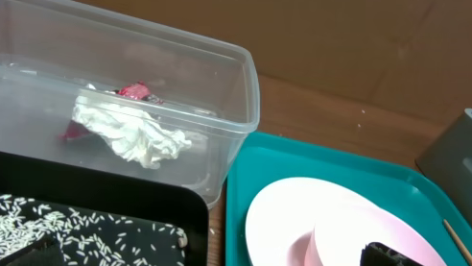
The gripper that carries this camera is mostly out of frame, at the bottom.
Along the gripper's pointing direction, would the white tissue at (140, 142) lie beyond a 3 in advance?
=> Yes.
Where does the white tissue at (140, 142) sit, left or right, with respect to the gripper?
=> To grasp the white tissue at (140, 142), the jaws have to slide left.
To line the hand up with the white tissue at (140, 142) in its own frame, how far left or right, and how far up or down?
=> The in-plane displacement from the gripper axis to the white tissue at (140, 142) amounts to 2.5 in left and 1.8 in down.
